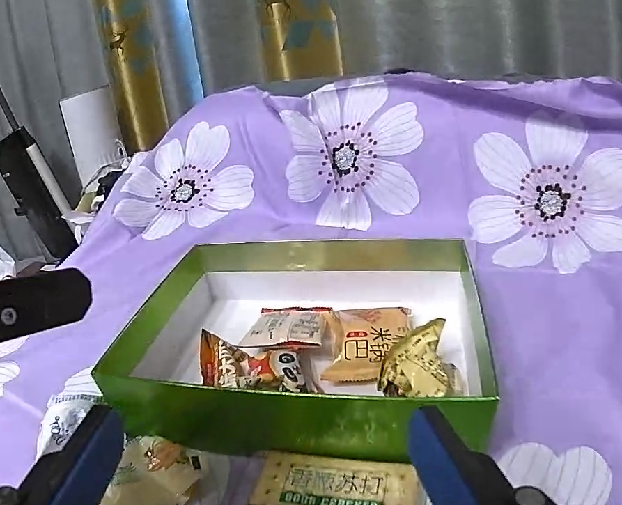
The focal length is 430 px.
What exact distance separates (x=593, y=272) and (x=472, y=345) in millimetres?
226

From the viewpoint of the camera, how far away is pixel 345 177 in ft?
2.02

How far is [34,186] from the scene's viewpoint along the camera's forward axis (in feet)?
3.94

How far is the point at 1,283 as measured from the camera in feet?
0.32

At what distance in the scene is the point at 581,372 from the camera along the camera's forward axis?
11.49 inches

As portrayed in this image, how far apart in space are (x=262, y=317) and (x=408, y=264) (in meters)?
0.14

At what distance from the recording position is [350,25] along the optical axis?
3.121 feet

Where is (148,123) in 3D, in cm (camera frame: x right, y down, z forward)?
(-48.8, -40.7, 121.0)

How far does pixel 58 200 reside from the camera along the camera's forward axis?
1.28 m

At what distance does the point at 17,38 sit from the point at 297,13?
3.646 ft

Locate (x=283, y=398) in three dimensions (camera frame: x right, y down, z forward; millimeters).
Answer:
(-15, 83, 232)

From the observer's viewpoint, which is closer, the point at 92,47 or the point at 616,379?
the point at 616,379

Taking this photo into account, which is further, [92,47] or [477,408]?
[92,47]

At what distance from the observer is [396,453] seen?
240 millimetres

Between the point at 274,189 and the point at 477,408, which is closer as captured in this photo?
the point at 477,408

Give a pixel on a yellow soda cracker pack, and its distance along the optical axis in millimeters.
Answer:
(335,501), 217 millimeters

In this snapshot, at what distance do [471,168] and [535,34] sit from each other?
21.88 inches

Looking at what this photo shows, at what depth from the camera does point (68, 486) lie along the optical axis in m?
0.07
